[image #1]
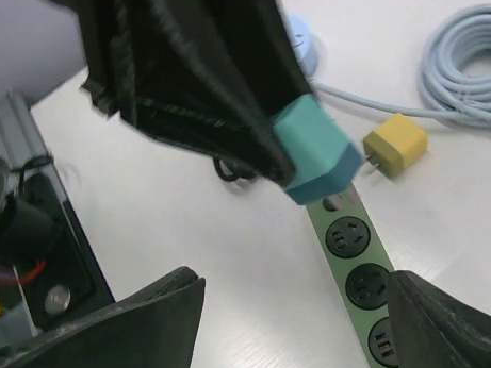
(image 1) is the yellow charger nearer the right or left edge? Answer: right
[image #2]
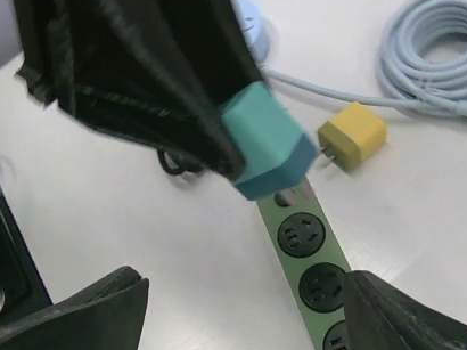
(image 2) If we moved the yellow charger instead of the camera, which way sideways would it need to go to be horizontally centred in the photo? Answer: left
